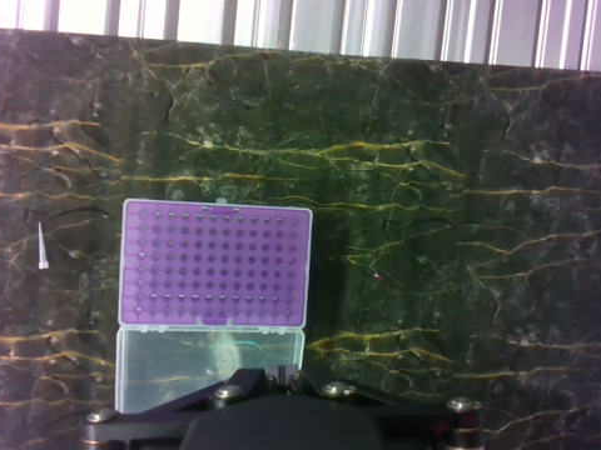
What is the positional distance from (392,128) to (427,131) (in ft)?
0.091

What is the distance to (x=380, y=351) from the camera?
438mm

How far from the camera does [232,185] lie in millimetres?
409

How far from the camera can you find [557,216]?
453mm

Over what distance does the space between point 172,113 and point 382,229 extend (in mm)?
177

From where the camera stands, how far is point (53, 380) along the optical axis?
398 millimetres

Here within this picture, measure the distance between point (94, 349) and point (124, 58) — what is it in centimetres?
20.6

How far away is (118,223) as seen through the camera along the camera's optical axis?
39.7cm

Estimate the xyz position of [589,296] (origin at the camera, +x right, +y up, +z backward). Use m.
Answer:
(0.233, -0.058, -0.464)

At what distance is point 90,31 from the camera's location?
386 millimetres

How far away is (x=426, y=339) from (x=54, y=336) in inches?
10.81

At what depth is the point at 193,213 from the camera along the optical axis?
36.2 cm

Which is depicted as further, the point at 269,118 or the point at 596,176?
the point at 596,176

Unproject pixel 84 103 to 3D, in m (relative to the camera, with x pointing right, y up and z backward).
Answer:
(-0.148, 0.084, -0.387)

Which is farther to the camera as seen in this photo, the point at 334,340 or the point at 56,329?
the point at 334,340

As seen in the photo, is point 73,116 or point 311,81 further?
point 311,81

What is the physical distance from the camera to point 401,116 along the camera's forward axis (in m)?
0.426
